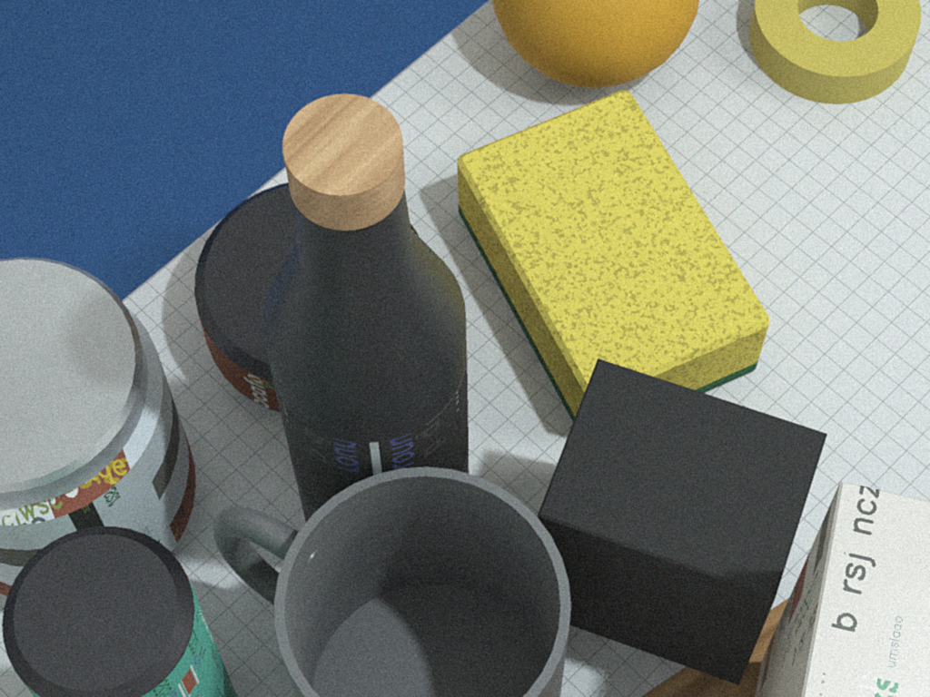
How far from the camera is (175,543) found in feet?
2.163

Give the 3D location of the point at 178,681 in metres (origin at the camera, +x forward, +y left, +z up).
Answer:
(0.522, 0.079, -0.092)

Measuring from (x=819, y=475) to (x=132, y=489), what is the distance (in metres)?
0.246

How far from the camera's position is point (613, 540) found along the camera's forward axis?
22.43 inches

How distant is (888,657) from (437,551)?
0.188 m

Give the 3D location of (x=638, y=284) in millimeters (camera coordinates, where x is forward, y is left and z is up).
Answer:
(669, -62, 23)

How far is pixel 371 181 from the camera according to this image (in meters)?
0.464

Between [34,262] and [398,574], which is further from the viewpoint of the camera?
[398,574]

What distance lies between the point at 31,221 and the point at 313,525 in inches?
42.33

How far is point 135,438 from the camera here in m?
0.591

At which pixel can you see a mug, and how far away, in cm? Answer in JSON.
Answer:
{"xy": [410, 589], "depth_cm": 65.4}

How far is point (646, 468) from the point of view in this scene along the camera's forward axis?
22.83 inches

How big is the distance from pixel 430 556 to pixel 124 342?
12.6 cm

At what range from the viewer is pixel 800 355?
699 millimetres

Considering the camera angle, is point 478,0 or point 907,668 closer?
point 907,668

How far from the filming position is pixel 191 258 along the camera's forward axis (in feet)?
2.363

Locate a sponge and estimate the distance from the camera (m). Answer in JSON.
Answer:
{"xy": [608, 252], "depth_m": 0.675}

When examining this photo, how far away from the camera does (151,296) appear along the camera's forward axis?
713 mm

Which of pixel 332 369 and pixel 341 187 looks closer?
pixel 341 187
